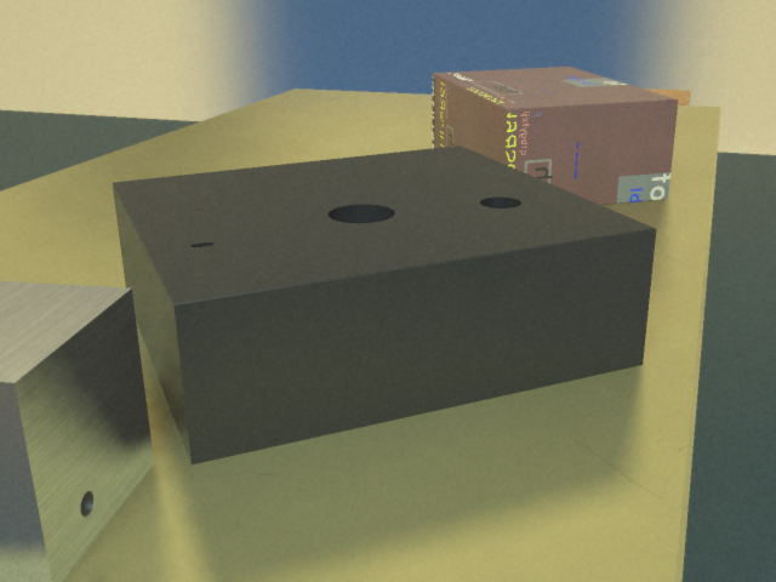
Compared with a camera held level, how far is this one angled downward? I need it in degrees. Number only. 22
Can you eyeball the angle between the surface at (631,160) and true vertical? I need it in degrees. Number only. 0
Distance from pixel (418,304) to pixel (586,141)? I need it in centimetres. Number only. 31
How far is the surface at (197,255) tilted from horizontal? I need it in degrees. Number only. 0
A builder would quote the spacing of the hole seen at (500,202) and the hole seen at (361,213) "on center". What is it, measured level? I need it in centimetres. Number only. 6
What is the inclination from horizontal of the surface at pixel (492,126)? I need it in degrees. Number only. 90
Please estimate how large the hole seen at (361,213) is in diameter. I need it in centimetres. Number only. 3
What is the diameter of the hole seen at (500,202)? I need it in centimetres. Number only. 2
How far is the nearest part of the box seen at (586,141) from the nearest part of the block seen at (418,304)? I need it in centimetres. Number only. 8
